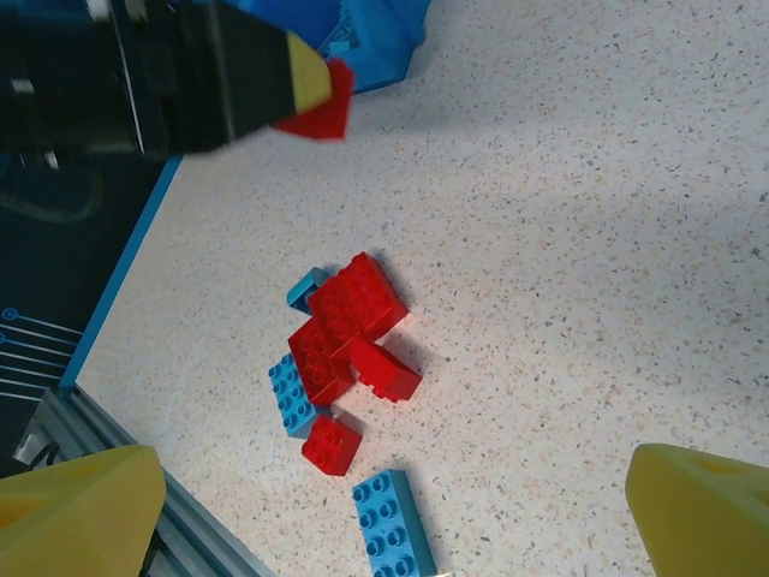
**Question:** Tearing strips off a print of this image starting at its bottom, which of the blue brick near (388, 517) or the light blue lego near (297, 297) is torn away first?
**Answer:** the blue brick

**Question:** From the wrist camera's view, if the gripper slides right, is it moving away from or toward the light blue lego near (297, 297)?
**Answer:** away from

